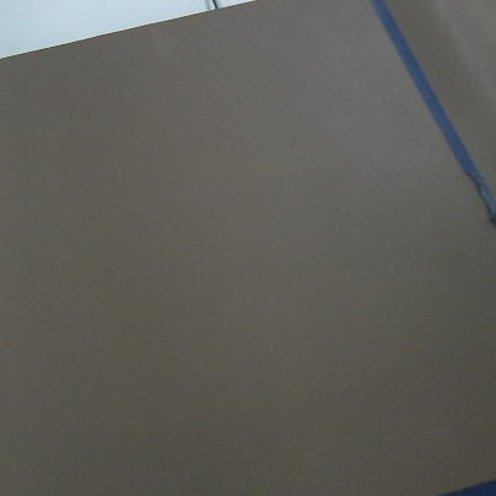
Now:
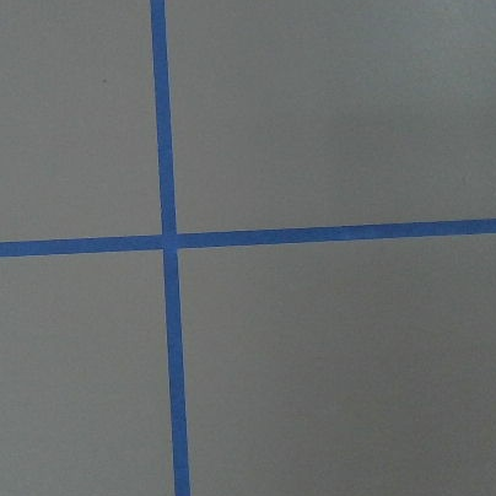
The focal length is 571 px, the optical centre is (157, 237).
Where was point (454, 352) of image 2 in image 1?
out of view
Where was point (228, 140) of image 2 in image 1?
[20, 493]
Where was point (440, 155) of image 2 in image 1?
[256, 461]
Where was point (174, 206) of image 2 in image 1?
out of view
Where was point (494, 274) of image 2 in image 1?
out of view
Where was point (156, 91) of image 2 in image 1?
out of view
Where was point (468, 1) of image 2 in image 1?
[251, 282]
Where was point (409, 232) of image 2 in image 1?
out of view
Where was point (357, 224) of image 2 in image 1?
out of view
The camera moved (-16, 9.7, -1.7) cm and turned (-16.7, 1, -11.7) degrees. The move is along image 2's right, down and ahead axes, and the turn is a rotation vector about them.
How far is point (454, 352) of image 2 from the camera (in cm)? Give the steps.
Same point in image 1: out of view, so can't triangulate
Depth: about 38.4 cm
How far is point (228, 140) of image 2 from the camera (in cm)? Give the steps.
Same point in image 1: (20, 493)
Lens distortion: small
Without the rotation = (20, 493) rotated by (16.7, -1, 11.7) degrees = (-10, 283)
Disparity in x = -10 - 228 = -238 px
Pixels from centre = -10 - 157 = -167 px
Depth = (focal length * move right - pixels from centre * move ahead) / disparity = (571 * (-16) - (-167) * (-1.7)) / (-238) = (-9136 - 283.9) / (-238) = -9419.9 / (-238) = 39.6 cm
